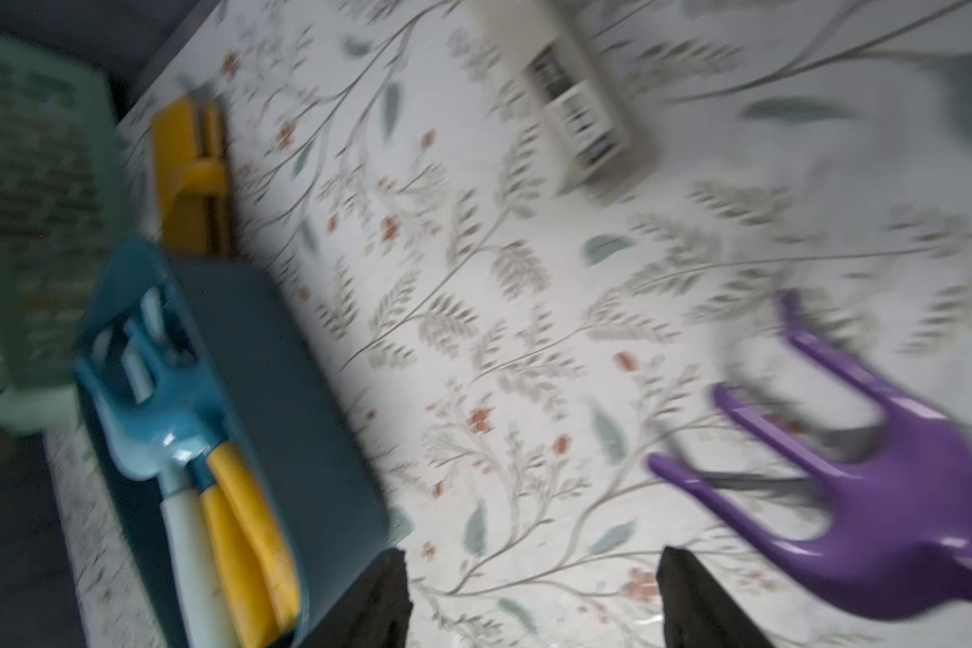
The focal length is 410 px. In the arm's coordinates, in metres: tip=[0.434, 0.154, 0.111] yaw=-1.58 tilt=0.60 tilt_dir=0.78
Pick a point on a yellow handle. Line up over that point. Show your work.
Yellow handle: at (245, 589)
Spot straight below the gripper: (640, 443)
Error right in the image ≈ -0.224 m
Error up in the image ≈ -0.101 m
Image right, in the arm's axes = (cos(yaw), sin(yaw)) = (cos(-1.58), sin(-1.58)) = (-0.009, -1.000)
Image up, in the arm's axes = (-sin(yaw), cos(yaw)) = (1.000, -0.009)
Move = error right × image right + error up × image up = -0.224 × (-0.009, -1.000) + (-0.101) × (1.000, -0.009) = (-0.099, 0.225) m
New position = tip + move = (0.434, 0.154) + (-0.099, 0.225) = (0.335, 0.379) m
Length of the move = √((-0.099)² + 0.225²) = 0.246 m
Lined up before the move (within 0.02 m)? 0.246 ≥ 0.02, so no
